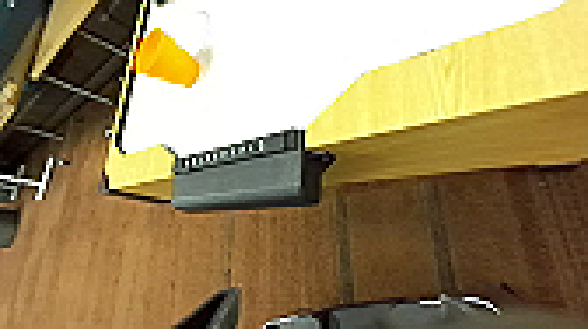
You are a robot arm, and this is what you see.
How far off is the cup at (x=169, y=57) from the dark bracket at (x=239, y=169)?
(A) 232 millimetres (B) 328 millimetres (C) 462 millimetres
(A)
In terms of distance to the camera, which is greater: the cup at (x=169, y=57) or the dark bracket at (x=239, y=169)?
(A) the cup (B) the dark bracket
(A)
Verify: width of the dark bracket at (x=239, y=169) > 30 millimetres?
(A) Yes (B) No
(A)
